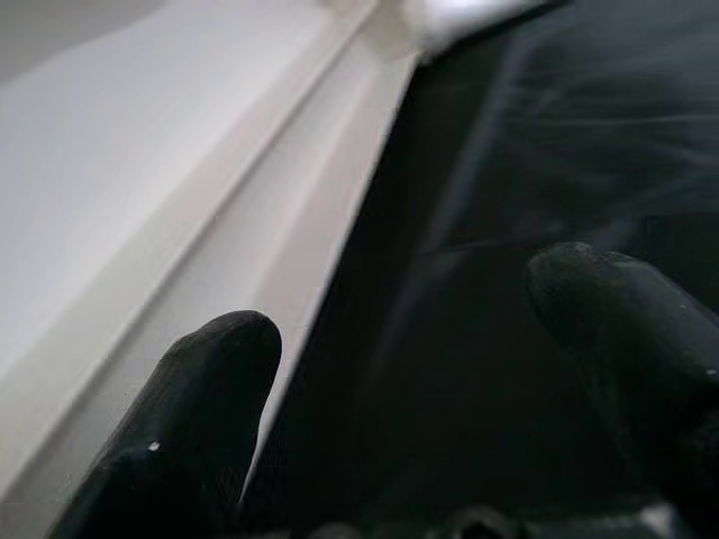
Query: Distance of pixel (234, 494) from the lens? Answer in mm. Roughly is fine. Say it as you would aloud.
Result: seventy-eight millimetres
Query: What is the distance between pixel (199, 432) and pixel (233, 326), measured point to point? Answer in mm. Roughly is fine. Say it as you would aloud.
Result: twenty-three millimetres
Query: Which one is more distant from the lens: pixel (675, 349) or pixel (233, 326)?
Result: pixel (233, 326)
Query: Along the viewing direction, how far away is pixel (554, 276)? Answer in mm. Roughly is fine. Say it as you would aloud.
Result: eighty-nine millimetres
Query: Pixel (675, 349) and pixel (234, 494): distance? Answer in mm. Roughly is fine. Say it as you would aloud.
Result: seventy-two millimetres
